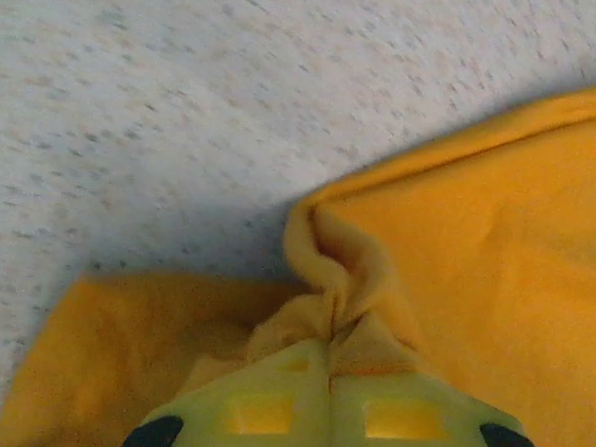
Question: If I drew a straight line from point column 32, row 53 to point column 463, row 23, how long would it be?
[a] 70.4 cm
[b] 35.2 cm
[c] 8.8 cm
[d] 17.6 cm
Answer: d

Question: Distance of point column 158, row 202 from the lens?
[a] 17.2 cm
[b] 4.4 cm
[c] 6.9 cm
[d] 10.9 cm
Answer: a

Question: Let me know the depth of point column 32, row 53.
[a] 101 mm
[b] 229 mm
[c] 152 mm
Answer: c

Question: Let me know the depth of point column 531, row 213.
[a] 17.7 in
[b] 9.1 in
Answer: b

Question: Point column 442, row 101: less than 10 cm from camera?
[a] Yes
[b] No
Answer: b

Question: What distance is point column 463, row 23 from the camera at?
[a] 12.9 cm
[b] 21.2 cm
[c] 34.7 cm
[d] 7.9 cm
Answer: b

